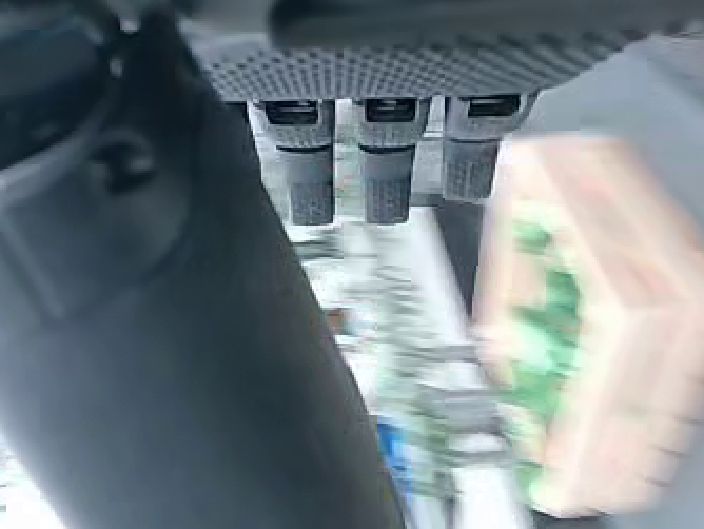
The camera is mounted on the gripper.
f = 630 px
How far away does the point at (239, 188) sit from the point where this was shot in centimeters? About 6.6 cm.
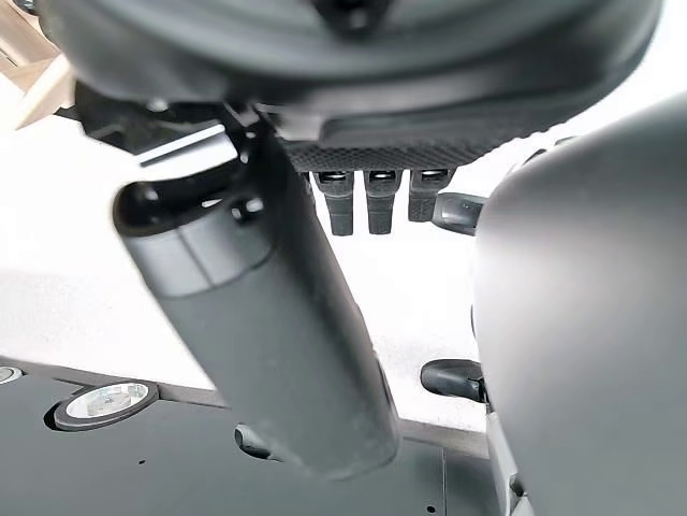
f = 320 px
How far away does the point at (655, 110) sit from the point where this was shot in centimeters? About 8.2 cm.
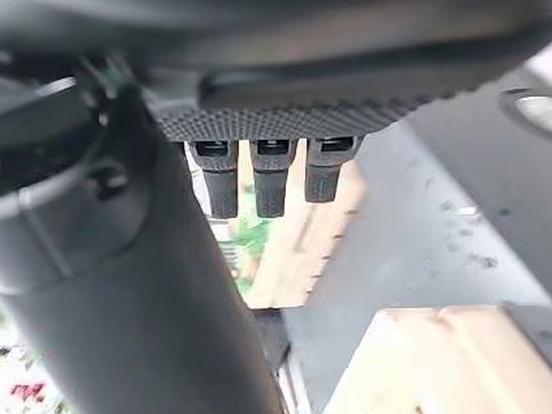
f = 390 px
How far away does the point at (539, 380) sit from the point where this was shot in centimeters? About 36.6 cm.
